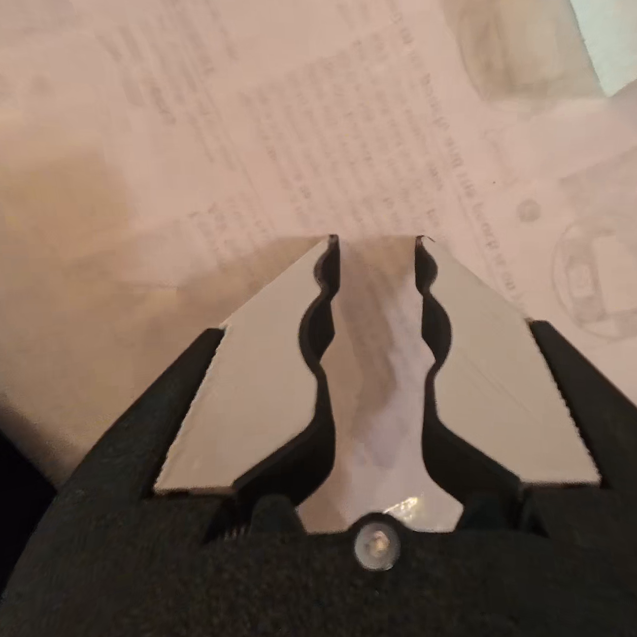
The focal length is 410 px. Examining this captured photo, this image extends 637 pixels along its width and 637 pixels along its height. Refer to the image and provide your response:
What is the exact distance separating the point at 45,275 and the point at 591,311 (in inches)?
8.06

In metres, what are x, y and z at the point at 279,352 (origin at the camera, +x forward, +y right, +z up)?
(0.090, -0.007, -0.006)

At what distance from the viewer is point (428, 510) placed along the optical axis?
0.543 feet

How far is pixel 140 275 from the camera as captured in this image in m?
0.167

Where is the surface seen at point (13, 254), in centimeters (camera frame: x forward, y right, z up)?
(17.4, -11.3, 2.6)

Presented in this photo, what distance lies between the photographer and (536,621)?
1.78 inches

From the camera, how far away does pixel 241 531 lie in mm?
70

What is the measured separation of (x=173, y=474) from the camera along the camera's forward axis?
0.071 m

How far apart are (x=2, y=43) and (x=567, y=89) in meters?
0.202

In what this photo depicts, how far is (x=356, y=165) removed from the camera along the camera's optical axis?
144 millimetres

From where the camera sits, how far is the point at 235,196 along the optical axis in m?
0.156

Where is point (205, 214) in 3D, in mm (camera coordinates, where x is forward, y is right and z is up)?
(159, -41, 40)

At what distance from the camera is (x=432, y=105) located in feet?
0.436

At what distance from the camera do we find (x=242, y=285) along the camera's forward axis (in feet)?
0.530
